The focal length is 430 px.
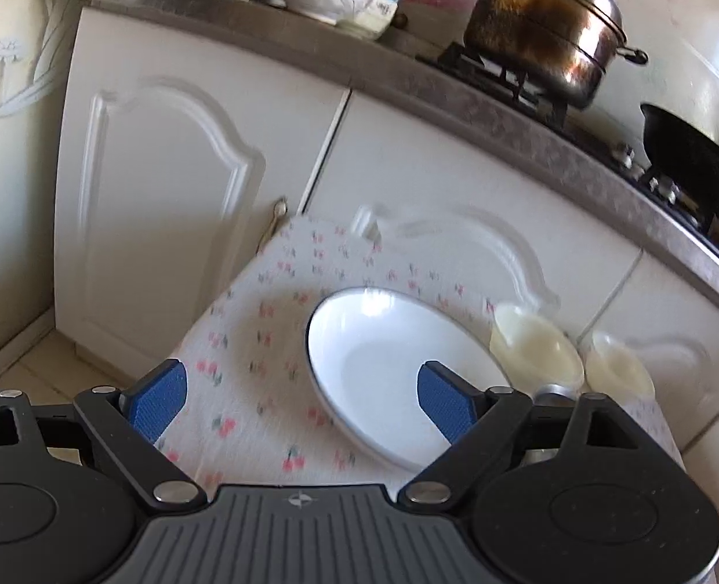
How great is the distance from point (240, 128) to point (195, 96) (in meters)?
0.07

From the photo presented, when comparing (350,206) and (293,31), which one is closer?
(293,31)

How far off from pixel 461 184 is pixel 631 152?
24.1 cm

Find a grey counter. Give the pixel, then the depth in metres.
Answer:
(436, 95), 0.365 metres

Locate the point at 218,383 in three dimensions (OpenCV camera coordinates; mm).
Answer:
(-79, 52, 231)

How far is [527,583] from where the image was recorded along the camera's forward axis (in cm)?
4.3

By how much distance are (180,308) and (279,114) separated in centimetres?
30.8

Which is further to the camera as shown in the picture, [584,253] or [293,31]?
[584,253]

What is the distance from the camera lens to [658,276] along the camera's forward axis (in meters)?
0.43

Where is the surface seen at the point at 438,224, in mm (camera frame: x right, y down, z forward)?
(85, -71, 449)

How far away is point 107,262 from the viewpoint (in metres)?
0.55

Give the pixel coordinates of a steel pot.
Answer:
(543,23)

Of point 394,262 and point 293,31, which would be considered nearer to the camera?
point 293,31

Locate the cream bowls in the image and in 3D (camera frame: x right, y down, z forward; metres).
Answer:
(532, 342), at (0.167, 0.049, 0.391)

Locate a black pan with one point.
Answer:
[700, 168]

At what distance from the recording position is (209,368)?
23.6 centimetres

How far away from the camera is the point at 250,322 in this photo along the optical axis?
28.3 cm

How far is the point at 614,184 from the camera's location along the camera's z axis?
36.9 cm

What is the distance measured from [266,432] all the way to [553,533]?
0.19 metres

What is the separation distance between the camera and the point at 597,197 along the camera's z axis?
1.248ft

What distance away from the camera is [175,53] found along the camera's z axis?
15.31 inches
